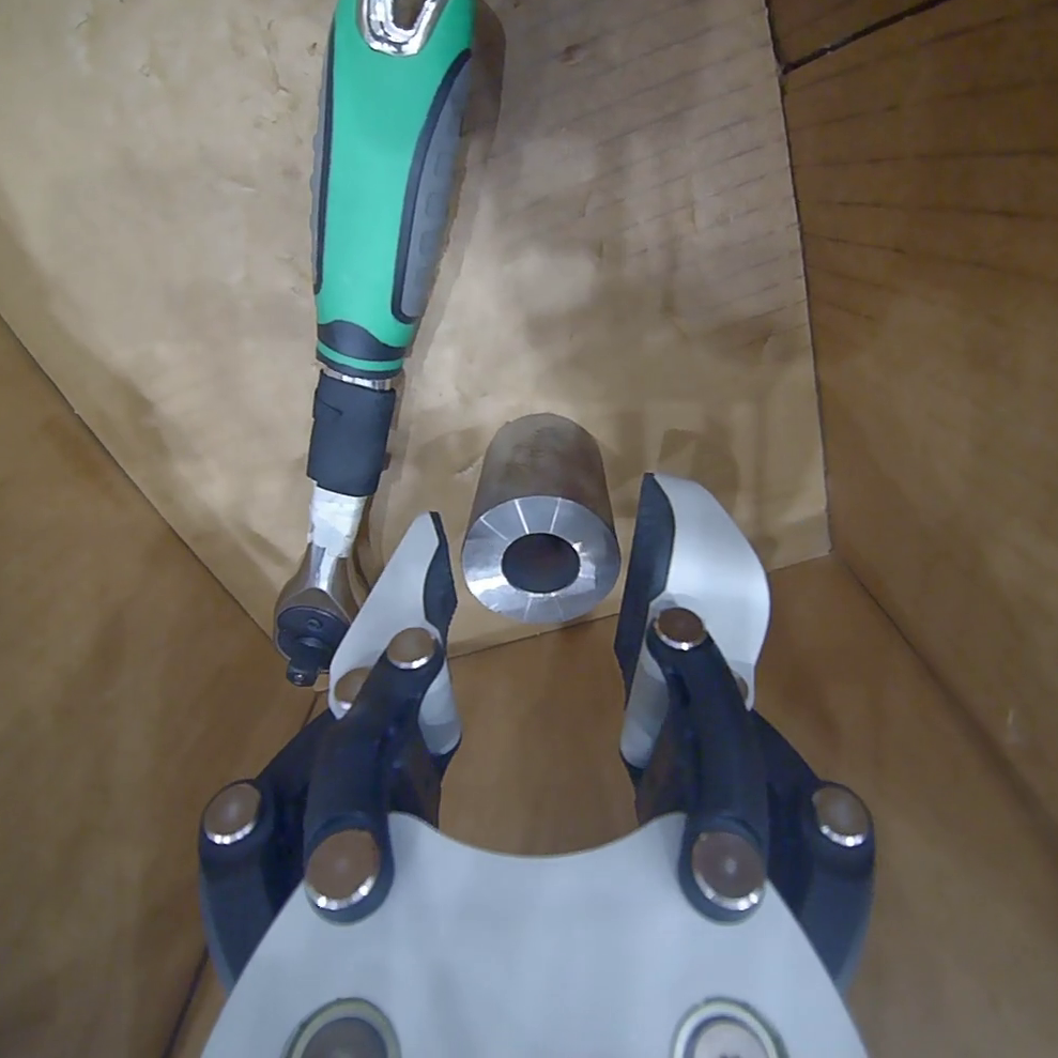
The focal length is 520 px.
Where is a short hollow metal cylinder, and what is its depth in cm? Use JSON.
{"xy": [539, 557], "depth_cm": 13.0}
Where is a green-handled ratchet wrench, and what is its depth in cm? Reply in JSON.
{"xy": [381, 196], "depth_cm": 10.8}
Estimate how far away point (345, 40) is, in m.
0.09
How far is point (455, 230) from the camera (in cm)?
13.2
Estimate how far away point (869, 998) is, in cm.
9.5
